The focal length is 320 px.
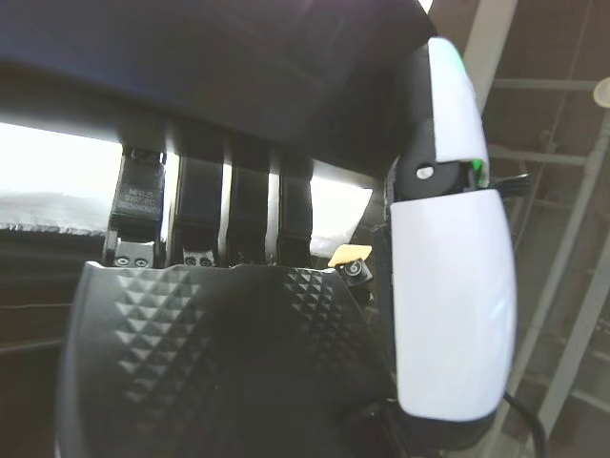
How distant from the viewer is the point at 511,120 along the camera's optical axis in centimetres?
204.5

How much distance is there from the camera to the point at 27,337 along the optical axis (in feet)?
1.357

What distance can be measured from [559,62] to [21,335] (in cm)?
288.3

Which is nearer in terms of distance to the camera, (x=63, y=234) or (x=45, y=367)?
(x=63, y=234)

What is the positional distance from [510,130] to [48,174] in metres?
2.450

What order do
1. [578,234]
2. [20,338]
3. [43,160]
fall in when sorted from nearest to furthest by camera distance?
[43,160]
[20,338]
[578,234]

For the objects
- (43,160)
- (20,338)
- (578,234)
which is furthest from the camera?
(578,234)

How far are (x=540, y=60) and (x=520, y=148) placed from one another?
0.604 meters

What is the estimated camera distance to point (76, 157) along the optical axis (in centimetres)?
30.3

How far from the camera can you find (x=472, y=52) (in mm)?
1825

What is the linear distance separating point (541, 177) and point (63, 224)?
2.423 metres

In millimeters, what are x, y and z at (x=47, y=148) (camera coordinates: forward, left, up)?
(280, 244, 94)

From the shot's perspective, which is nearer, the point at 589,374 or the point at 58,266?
the point at 58,266

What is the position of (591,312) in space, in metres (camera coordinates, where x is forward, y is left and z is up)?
(1.769, -1.587, -0.348)

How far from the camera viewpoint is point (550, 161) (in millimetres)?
1920

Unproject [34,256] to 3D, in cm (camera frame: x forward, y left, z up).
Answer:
(33.2, 30.2, -0.5)

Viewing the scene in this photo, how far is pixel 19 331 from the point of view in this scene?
39.6 cm

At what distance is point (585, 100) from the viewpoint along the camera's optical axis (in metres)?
1.816

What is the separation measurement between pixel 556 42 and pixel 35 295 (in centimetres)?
290.0

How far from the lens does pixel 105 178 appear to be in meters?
0.334

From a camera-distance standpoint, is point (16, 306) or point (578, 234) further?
point (578, 234)

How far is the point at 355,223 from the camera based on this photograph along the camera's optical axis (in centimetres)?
73.1

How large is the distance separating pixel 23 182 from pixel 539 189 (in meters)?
2.444
